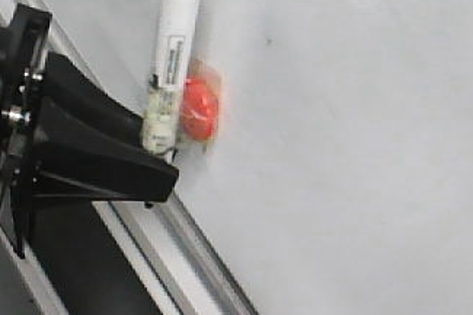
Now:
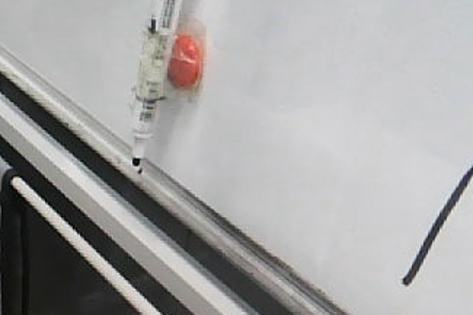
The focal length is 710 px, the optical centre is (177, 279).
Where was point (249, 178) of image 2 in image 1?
[256, 257]
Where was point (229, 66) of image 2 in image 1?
[246, 143]
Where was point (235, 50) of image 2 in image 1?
[254, 133]
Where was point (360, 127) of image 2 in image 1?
[376, 300]
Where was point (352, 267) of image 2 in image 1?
out of view
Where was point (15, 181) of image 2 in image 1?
hidden
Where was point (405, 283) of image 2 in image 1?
out of view
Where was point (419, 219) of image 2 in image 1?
out of view
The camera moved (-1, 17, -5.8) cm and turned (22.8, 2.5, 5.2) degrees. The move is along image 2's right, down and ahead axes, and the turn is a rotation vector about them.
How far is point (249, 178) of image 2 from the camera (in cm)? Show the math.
In image 1: (256, 257)
Lens distortion: small
With the camera's turn undone = (256, 257) rotated by (-22.8, -2.5, -5.2) degrees = (240, 545)
Shift in y = 545 - 178 = 367 px
Pixels from centre = 545 - 279 = 266 px
Depth = (focal length * move down - pixels from centre * move ahead) / shift = (710 * 17 - 266 * (-5.8)) / 367 = (12070 - (-1542.8)) / 367 = 13612.8 / 367 = 37.1 cm
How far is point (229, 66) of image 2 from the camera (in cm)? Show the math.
In image 1: (246, 143)
Lens distortion: small
With the camera's turn undone = (246, 143) rotated by (-22.8, -2.5, -5.2) degrees = (215, 425)
Shift in y = 425 - 66 = 359 px
Pixels from centre = 425 - 279 = 146 px
Depth = (focal length * move down - pixels from centre * move ahead) / shift = (710 * 17 - 146 * (-5.8)) / 359 = (12070 - (-846.8)) / 359 = 12916.8 / 359 = 36.0 cm
